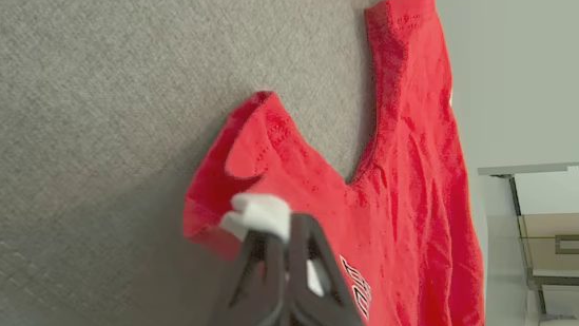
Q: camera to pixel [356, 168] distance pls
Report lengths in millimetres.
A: 293 millimetres.
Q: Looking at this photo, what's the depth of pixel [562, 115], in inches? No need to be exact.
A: 36 inches.
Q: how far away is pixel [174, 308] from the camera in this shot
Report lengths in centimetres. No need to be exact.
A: 20 centimetres.
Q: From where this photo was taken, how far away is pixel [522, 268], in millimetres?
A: 3685 millimetres.
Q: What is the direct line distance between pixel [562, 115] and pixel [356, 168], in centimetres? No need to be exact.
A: 76 centimetres.
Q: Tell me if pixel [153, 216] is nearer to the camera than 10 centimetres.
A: Nope.
